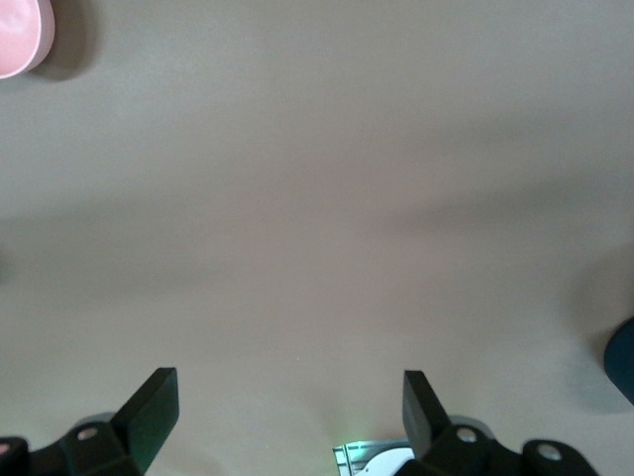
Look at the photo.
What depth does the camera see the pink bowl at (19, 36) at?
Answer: approximately 16.5 inches
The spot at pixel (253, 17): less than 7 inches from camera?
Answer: nope
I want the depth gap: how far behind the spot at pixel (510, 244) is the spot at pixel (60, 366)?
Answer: approximately 4.5 inches
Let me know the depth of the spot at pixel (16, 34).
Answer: approximately 16.5 inches
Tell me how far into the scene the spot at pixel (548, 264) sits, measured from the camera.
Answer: approximately 20.5 inches
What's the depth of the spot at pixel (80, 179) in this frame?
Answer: approximately 19.6 inches
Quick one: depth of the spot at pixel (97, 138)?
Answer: approximately 18.7 inches
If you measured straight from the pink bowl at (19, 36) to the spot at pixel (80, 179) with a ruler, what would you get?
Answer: approximately 6.6 inches
